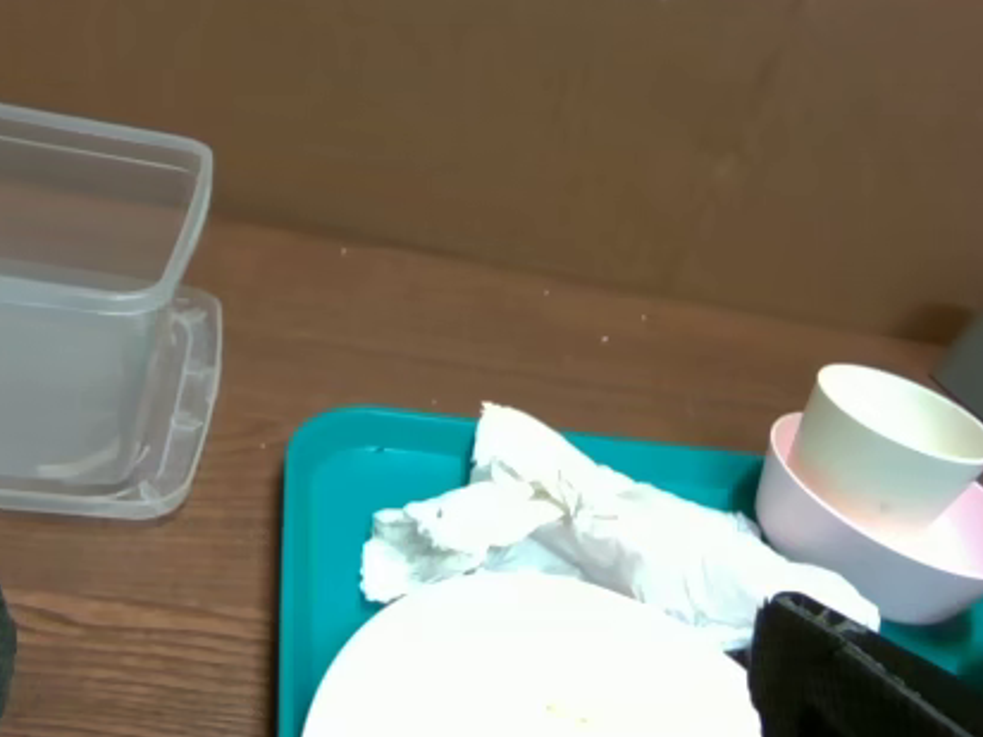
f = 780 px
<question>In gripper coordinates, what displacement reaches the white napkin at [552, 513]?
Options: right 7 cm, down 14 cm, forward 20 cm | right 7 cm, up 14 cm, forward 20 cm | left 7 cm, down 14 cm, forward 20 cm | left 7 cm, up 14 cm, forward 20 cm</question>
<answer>right 7 cm, down 14 cm, forward 20 cm</answer>
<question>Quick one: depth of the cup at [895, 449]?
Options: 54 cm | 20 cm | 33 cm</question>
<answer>33 cm</answer>
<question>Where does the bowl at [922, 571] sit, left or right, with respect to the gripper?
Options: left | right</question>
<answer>right</answer>
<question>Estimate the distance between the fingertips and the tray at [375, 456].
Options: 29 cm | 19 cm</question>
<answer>29 cm</answer>
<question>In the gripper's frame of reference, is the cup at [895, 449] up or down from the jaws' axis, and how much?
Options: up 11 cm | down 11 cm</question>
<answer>down 11 cm</answer>
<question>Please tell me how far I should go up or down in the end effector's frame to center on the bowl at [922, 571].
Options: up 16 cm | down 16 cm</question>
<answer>down 16 cm</answer>
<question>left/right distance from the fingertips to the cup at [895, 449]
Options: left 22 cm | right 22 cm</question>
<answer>right 22 cm</answer>
